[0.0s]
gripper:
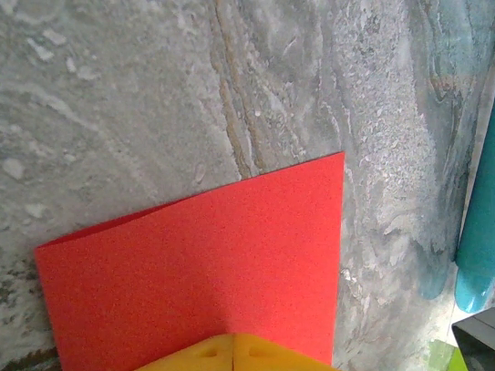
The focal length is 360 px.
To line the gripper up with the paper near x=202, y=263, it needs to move 6 mm left.
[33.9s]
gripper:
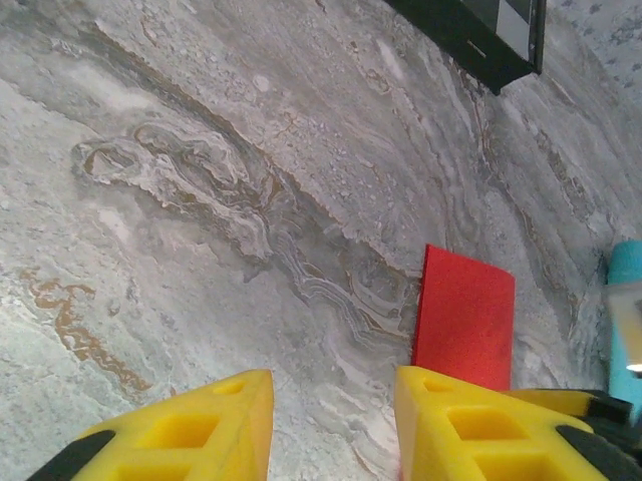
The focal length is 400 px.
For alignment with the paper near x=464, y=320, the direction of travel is right.
